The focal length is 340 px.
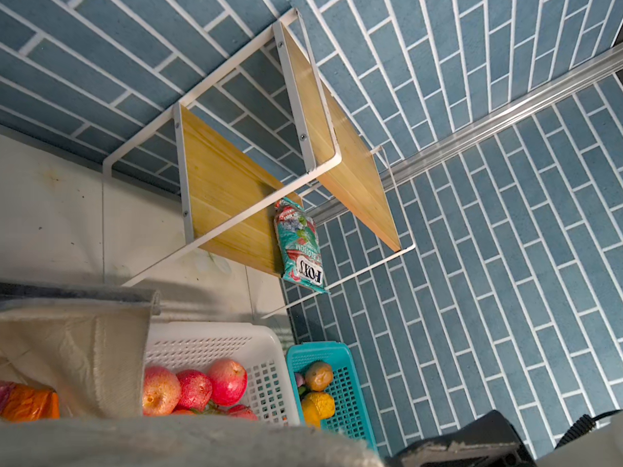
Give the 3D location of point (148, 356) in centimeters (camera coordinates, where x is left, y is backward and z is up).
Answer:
(18.9, -43.7, -14.0)

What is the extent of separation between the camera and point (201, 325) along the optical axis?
470mm

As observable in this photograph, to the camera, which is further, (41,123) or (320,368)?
(320,368)

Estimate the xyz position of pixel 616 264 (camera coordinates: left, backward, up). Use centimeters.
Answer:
(-58.3, -56.8, -5.3)

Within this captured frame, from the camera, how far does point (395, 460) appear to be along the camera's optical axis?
0.237 feet

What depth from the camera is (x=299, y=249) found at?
576mm

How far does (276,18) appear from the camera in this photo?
465 mm

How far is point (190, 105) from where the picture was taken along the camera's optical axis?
1.802 feet

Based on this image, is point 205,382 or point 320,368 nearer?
point 205,382

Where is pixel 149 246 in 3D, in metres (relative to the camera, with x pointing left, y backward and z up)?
(0.250, -0.600, -0.024)

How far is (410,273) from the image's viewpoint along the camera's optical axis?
0.78 m

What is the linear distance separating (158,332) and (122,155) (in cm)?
29.4

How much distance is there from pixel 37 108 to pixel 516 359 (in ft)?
2.78

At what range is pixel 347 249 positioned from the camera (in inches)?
34.97

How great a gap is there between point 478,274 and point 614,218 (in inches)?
10.84

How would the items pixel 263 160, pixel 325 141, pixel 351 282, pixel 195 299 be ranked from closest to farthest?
pixel 325 141
pixel 195 299
pixel 263 160
pixel 351 282

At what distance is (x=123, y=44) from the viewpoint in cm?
46.0

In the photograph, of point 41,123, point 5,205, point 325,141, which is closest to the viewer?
point 325,141

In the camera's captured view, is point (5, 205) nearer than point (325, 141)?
No

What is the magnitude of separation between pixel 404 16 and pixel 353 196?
25.4 centimetres

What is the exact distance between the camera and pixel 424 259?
2.534 feet

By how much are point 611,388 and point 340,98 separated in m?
0.69

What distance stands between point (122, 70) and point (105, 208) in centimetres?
18.4
